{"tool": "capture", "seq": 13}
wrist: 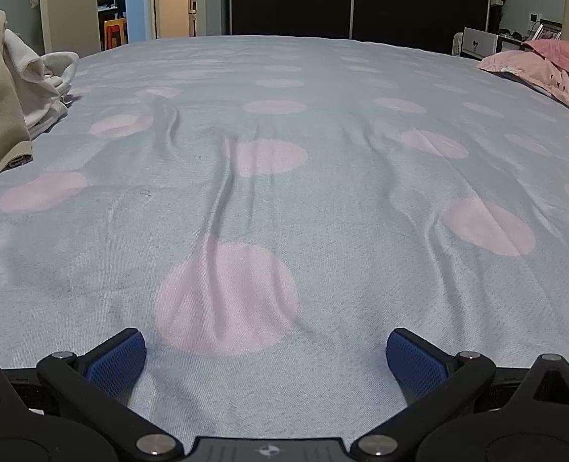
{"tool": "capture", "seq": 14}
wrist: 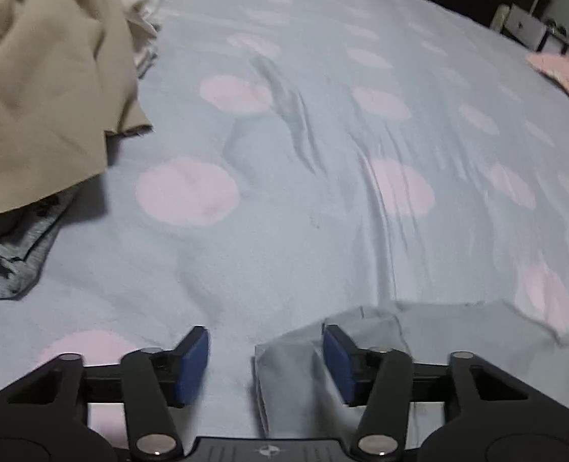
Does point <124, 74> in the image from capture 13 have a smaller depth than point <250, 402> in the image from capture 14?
No
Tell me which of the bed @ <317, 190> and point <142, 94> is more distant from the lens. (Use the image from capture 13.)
Point <142, 94>
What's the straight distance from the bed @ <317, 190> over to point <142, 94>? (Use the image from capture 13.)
36 cm
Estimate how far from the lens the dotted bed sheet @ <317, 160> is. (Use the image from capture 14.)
31 cm
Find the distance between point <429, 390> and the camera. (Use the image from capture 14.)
10 cm
